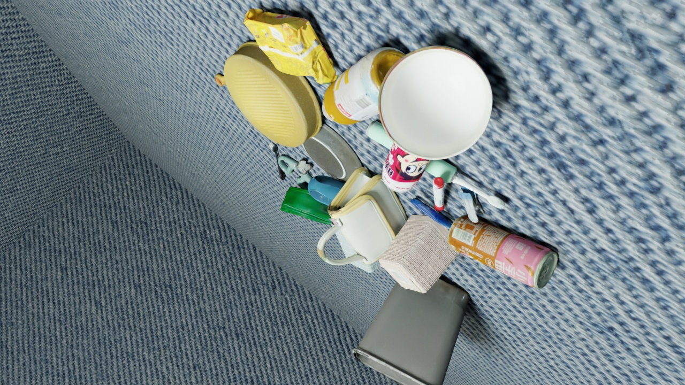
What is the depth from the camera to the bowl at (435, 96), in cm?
51.6
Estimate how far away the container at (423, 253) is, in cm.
87.7
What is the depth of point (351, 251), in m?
0.971
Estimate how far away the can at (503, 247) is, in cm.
70.8
